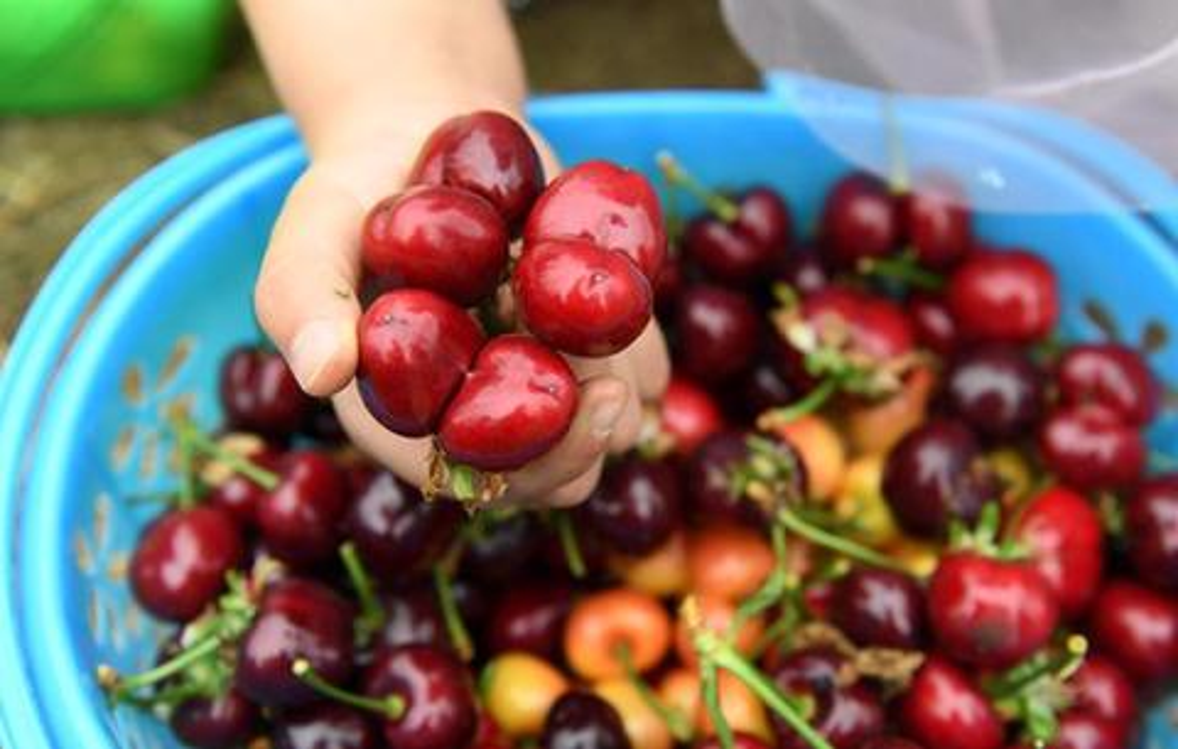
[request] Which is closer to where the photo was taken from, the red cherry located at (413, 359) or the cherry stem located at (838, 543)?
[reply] the red cherry
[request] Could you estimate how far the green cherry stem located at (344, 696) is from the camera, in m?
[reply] ~0.441 m
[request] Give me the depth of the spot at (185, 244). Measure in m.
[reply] ~0.500 m
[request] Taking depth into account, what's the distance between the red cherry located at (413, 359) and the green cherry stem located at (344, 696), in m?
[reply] ~0.113 m
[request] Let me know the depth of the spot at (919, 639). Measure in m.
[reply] ~0.466 m
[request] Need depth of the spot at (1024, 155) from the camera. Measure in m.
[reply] ~0.520 m
